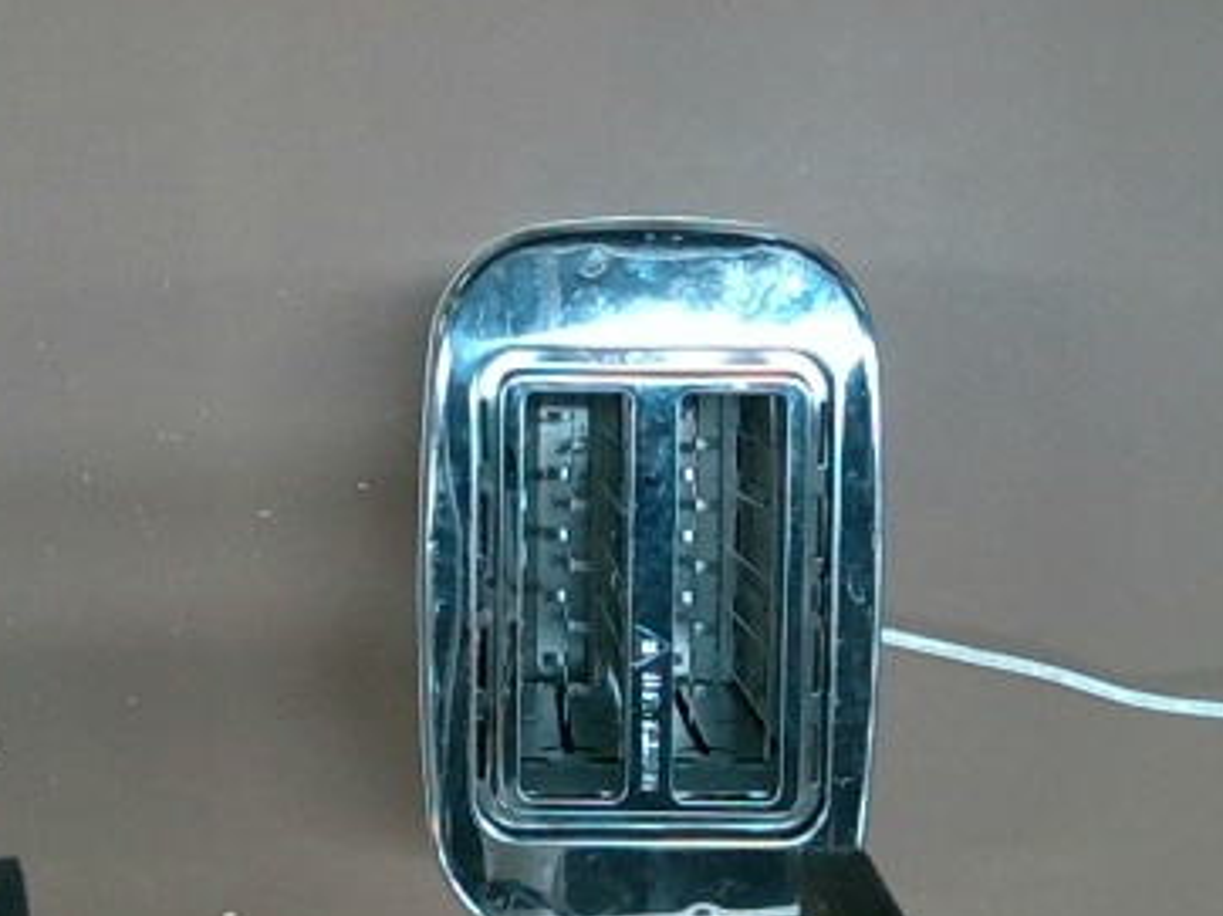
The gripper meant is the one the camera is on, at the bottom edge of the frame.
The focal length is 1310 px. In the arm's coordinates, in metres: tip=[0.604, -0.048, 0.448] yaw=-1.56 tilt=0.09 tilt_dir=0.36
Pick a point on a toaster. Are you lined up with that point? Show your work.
Toaster: at (653, 583)
Where the gripper would land: (487, 553)
Error right in the image ≈ 0.056 m
Error up in the image ≈ -0.012 m
Image right, in the arm's axes = (cos(yaw), sin(yaw)) = (cos(-1.56), sin(-1.56)) = (0.011, -1.000)
Image up, in the arm's axes = (-sin(yaw), cos(yaw)) = (1.000, 0.011)
Move = error right × image right + error up × image up = 0.056 × (0.011, -1.000) + (-0.012) × (1.000, 0.011) = (-0.011, -0.056) m
New position = tip + move = (0.604, -0.048) + (-0.011, -0.056) = (0.593, -0.104) m
Distance to move = √((-0.011)² + (-0.056)²) = 0.057 m
Lined up (within 0.02 m)? 0.057 ≥ 0.02, so no
